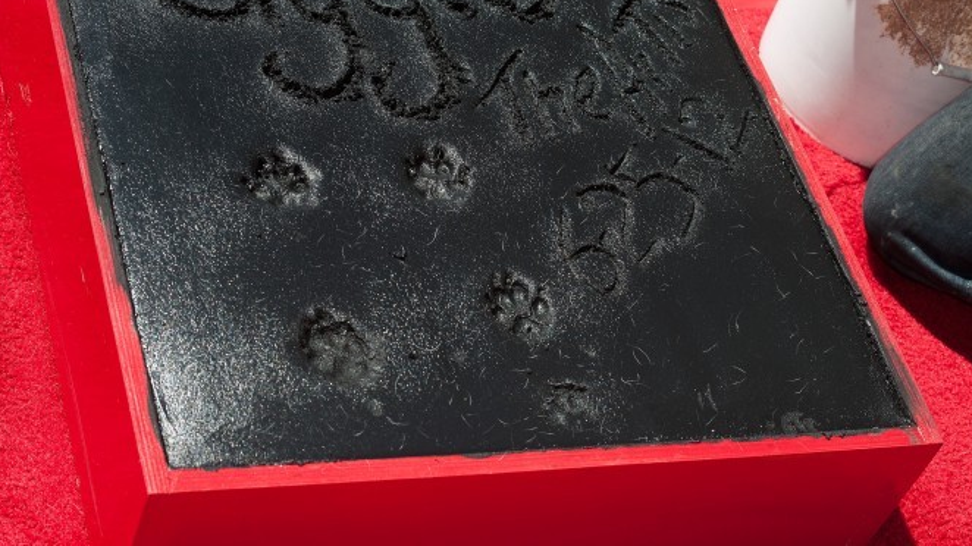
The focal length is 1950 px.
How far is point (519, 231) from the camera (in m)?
1.36
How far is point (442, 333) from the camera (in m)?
1.31
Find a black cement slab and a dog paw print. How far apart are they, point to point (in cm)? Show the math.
Black cement slab: at (442, 185), depth ≈ 136.8 cm
Dog paw print: at (338, 348), depth ≈ 128.7 cm
Offset in the image plane ≈ 12.7 cm
Depth offset = 136.8 − 128.7 = 8.1 cm
Total distance = √(offset in the image plane² + depth offset²) = √(12.7² + 8.1²) = 15.1 cm
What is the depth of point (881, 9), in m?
1.60
